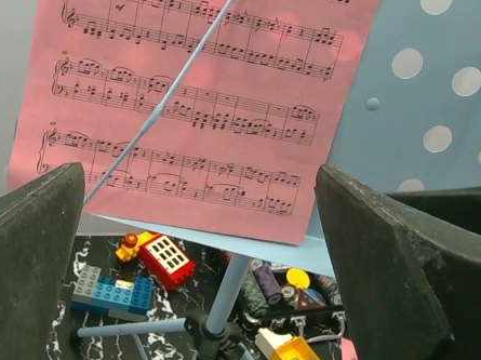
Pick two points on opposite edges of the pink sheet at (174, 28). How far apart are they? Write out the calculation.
True size ~ 20.7 cm
Opposite edges: (37, 10), (360, 53)
Size in pixels = sqrt((360 - 37)**2 + (53 - 10)**2) = 326 px
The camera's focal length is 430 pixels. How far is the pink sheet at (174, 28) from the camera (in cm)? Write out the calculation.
Distance from the camera = focal length * true size / size in pixels = 430 * 20.7 / 326 = 27.3 cm
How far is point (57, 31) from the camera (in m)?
0.267
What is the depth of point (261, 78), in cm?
27.7
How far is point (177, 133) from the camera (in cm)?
28.3
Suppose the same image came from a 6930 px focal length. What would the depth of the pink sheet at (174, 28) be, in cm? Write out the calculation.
Distance from the camera = focal length * true size / size in pixels = 6930 * 20.7 / 326 = 440.0 cm
